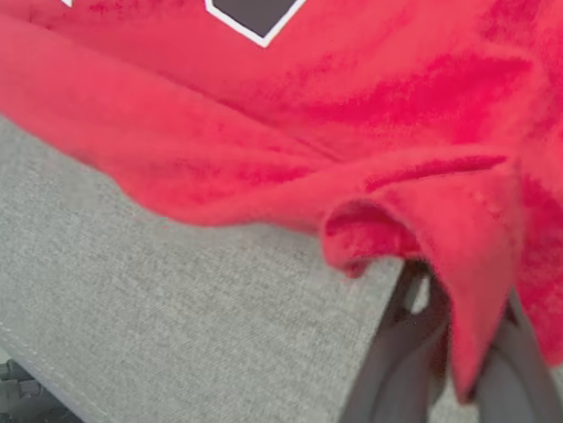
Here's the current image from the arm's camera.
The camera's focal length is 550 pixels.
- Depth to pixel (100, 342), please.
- Pixel (100, 342) sits about 8.2 inches away.
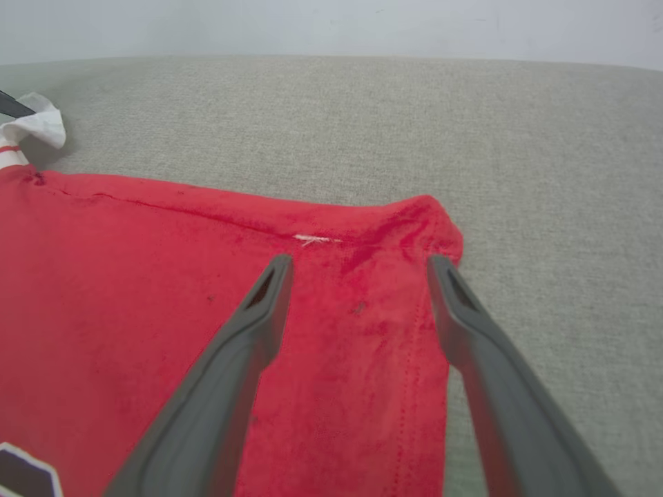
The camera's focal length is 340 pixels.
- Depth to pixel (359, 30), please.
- Pixel (359, 30) sits about 19.3 inches away.
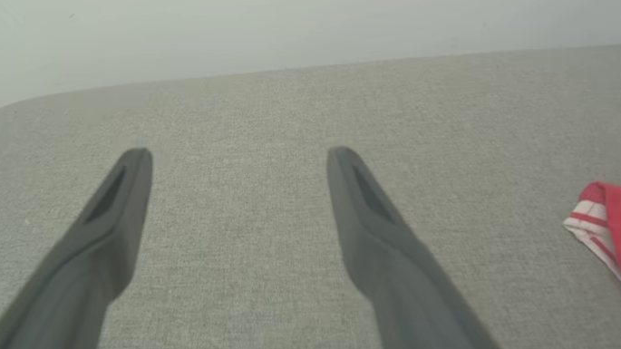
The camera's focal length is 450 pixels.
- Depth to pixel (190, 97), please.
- Pixel (190, 97) sits about 17.5 inches away.
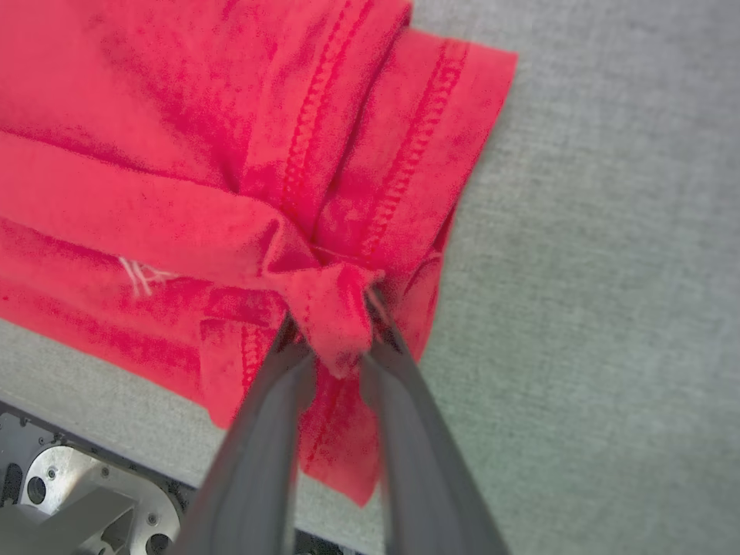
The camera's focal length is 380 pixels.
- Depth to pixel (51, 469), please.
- Pixel (51, 469) sits about 12.3 inches away.
